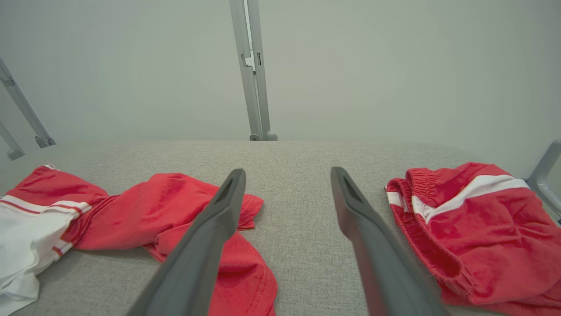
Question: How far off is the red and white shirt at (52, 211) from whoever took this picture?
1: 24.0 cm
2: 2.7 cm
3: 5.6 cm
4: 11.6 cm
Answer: 1

